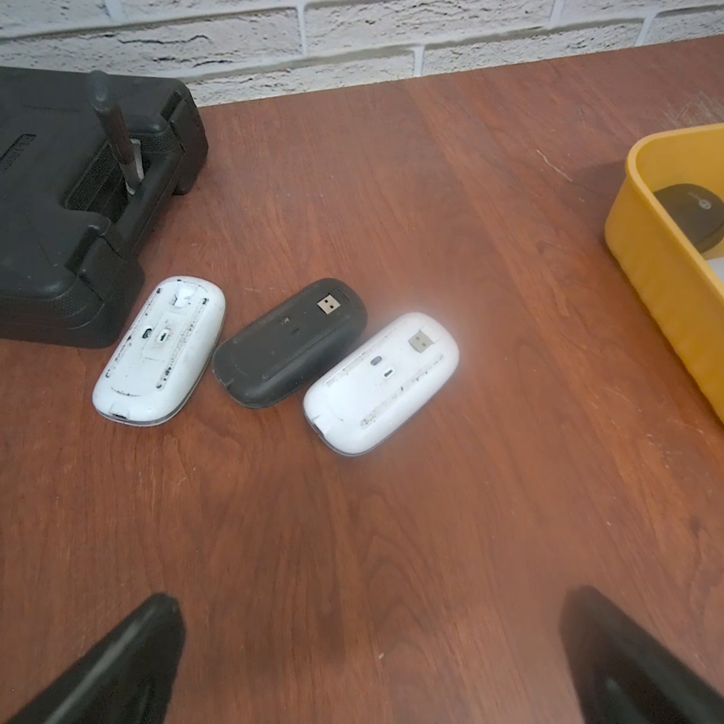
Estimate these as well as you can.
Question: Quick sanity check: is the flat black hard plastic case located at 12,157 closer than 89 cm to the end effector tips?
Answer: Yes

